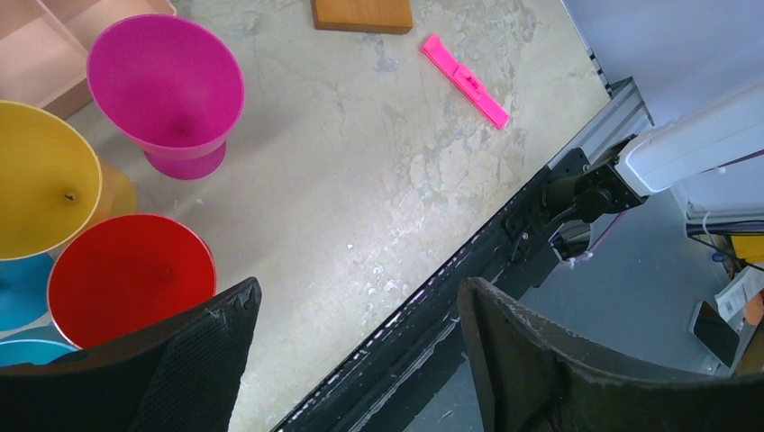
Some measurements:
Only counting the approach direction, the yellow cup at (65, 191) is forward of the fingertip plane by 13.5 cm.
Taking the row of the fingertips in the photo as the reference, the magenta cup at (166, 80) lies above it.
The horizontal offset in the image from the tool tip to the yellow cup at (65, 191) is 24.2 cm to the left.
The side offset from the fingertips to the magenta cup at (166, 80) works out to 15.6 cm to the left.
